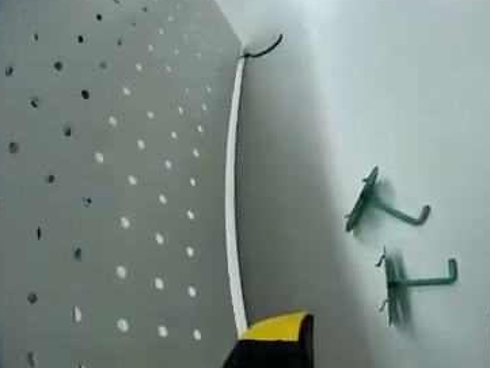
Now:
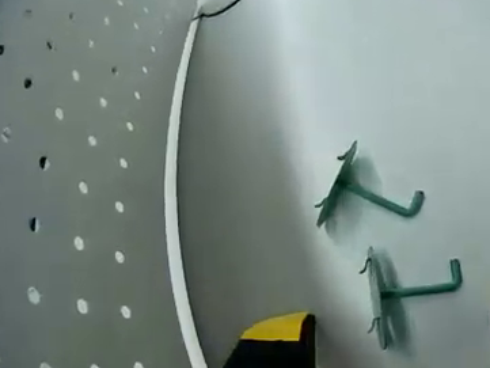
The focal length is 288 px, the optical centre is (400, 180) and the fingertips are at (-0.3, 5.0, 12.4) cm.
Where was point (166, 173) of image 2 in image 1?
[226, 204]
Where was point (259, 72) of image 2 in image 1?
[301, 109]
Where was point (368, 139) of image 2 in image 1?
[388, 160]
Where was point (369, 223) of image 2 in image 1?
[387, 229]
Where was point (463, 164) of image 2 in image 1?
[465, 182]
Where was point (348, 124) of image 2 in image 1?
[373, 146]
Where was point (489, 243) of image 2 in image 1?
out of view
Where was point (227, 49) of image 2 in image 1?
[272, 88]
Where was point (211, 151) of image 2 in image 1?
[262, 178]
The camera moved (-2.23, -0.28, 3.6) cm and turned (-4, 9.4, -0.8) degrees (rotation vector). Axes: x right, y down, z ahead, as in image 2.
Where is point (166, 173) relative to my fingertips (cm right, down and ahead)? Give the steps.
Match in image 1: (226, 204)
Lens distortion: too large to triangulate
Estimated depth: about 14.1 cm
Right of the camera: about -15.2 cm
Down from the camera: about -0.5 cm
Offset = (right, down, depth) - fingertips = (-15.2, -0.5, 14.1) - (-0.3, 5.0, 12.4) = (-14.9, -5.5, 1.7) cm
Would closing now pinch that exact spot? no
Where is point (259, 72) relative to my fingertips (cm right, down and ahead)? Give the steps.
Match in image 1: (301, 109)
Lens distortion: too large to triangulate
Estimated depth: about 18.0 cm
Right of the camera: about -10.2 cm
Down from the camera: about -7.8 cm
Offset = (right, down, depth) - fingertips = (-10.2, -7.8, 18.0) - (-0.3, 5.0, 12.4) = (-9.9, -12.8, 5.6) cm
Would closing now pinch that exact spot? no
